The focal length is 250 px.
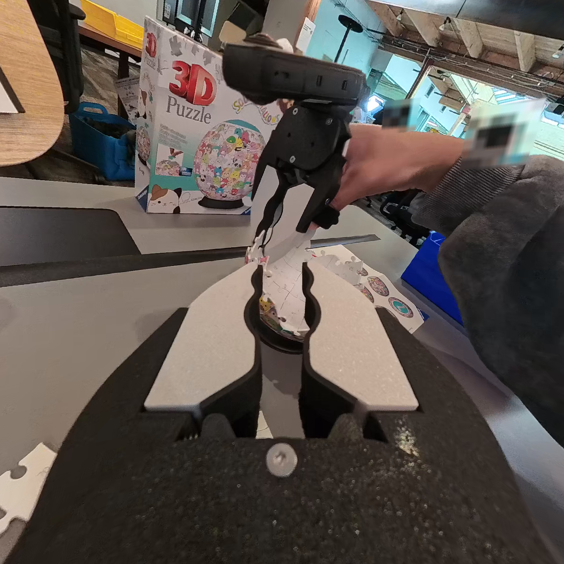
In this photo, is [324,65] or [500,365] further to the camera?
[500,365]

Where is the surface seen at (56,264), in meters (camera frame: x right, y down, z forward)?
(-0.200, -0.015, 0.229)

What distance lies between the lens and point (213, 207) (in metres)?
0.401

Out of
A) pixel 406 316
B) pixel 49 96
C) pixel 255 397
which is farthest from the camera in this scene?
pixel 406 316

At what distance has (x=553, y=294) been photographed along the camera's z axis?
18.3 cm

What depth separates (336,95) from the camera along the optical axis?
0.194 metres

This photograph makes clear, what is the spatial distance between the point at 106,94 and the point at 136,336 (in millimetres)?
3678

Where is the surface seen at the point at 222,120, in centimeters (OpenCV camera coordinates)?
(-7.3, -20.2, 32.1)

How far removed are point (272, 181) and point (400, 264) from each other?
1.382 feet

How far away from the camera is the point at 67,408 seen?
0.509 feet

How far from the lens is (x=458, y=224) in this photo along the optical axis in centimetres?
23.3

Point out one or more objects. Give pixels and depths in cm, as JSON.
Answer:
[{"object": "puzzle box", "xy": [192, 128], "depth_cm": 30.6}, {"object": "printed sheet", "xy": [392, 302], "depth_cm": 41.5}, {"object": "ball", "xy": [282, 295], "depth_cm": 26.4}, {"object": "black stand", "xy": [277, 344], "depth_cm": 25.2}, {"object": "blue bin", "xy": [425, 275], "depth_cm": 47.1}]

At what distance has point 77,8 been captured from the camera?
1.090 metres

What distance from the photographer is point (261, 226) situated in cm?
26.7

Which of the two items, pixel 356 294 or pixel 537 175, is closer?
pixel 356 294

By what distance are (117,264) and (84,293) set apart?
0.153ft

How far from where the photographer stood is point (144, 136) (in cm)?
30.2

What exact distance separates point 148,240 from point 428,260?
1.489 feet
